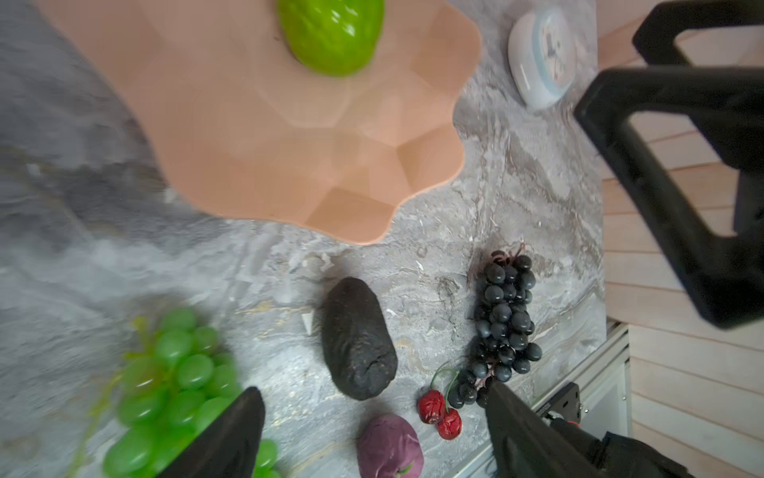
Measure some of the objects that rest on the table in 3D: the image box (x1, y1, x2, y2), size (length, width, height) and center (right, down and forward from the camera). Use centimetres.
- black avocado: [322, 277, 398, 400]; [8.0, 4.8, 5.0]; [-2.7, 7.1, 21.4] cm

